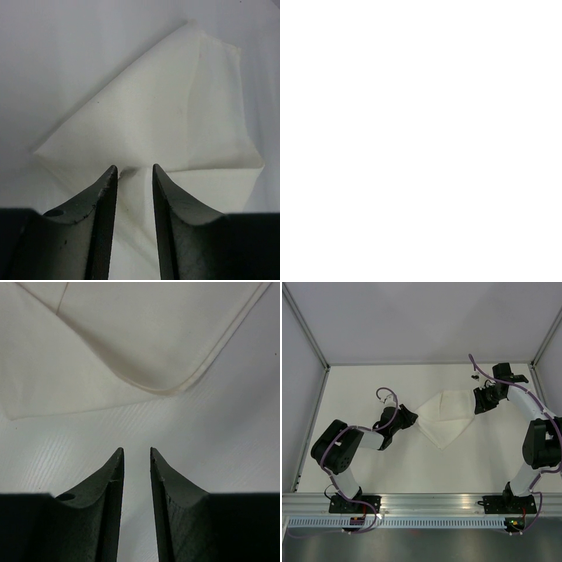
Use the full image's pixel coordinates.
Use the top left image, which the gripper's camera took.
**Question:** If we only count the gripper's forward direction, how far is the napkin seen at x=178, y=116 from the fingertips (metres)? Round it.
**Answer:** 0.10 metres

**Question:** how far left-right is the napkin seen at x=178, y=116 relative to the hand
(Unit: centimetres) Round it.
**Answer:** 5 centimetres to the right

